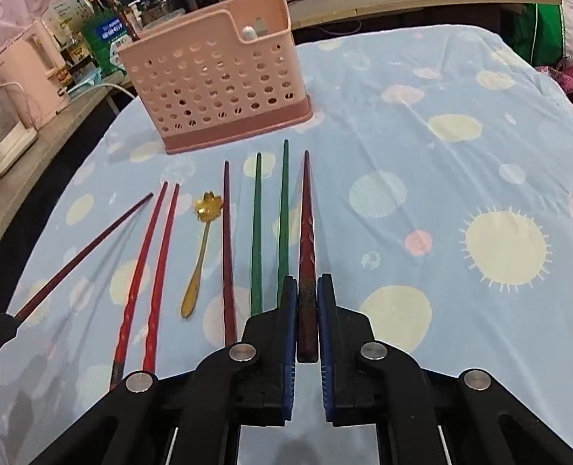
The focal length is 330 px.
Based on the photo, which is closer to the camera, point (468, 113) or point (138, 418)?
point (138, 418)

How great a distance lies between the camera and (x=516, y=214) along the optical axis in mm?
201

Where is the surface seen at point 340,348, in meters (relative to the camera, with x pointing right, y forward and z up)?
(0.013, 0.079, -0.029)

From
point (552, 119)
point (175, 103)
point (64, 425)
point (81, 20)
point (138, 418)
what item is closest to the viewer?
point (138, 418)

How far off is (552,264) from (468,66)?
0.962 feet

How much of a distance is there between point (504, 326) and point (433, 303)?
0.048m

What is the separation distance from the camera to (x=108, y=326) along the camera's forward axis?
249 millimetres

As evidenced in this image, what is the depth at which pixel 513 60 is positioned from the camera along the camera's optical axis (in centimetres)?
32.6

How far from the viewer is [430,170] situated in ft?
0.820

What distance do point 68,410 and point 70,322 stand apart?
0.288 feet

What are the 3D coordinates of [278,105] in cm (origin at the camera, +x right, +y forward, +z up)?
(-1.0, 33.8, 13.4)

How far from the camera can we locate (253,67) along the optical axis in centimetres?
30.2

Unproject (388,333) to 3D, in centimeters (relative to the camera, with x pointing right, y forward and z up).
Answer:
(5.9, 18.6, -6.1)

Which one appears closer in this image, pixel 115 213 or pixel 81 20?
pixel 115 213

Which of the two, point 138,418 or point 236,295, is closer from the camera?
point 138,418

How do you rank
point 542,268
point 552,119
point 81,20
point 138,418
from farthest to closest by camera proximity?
point 81,20 > point 552,119 > point 542,268 > point 138,418

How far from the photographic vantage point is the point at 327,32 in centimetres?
60.1

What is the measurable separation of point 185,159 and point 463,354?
33.2cm

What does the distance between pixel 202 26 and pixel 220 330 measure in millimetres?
264

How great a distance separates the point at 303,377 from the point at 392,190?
0.153 metres

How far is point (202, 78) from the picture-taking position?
1.011ft

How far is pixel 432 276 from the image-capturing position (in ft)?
0.648

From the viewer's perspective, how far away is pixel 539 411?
12.3 centimetres
